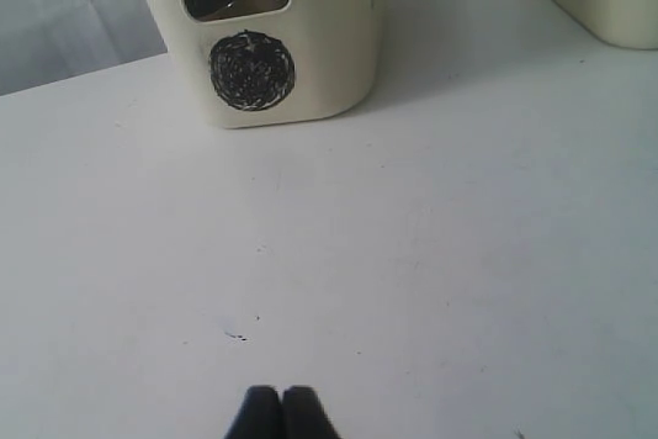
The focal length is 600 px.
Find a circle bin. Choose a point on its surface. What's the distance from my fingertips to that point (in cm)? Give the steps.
Where the fingertips would meet: pixel (281, 430), depth: about 12.0 cm
Circle bin: pixel (275, 61), depth: about 44.8 cm
Ahead = object depth - fingertip depth = 44.8 - 12.0 = 32.8 cm
Right of the fingertips: about 0.0 cm
Down from the fingertips: about -18.5 cm
Total distance = sqrt(ahead^2 + right^2 + down^2) = sqrt(32.8^2 + 0.0^2 + (-18.5)^2) = 37.7 cm
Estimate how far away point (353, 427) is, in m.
0.27
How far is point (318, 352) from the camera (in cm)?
30.5
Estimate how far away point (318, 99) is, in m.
0.47
